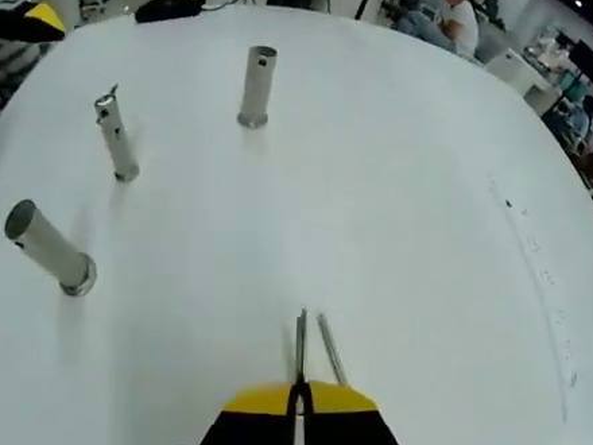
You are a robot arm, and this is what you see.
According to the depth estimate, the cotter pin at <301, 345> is 0.14 meters from the camera.
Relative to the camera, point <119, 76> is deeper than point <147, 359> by 0.12 meters.
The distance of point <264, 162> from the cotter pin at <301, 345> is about 0.13 meters.
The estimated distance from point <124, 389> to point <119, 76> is 0.30 meters.
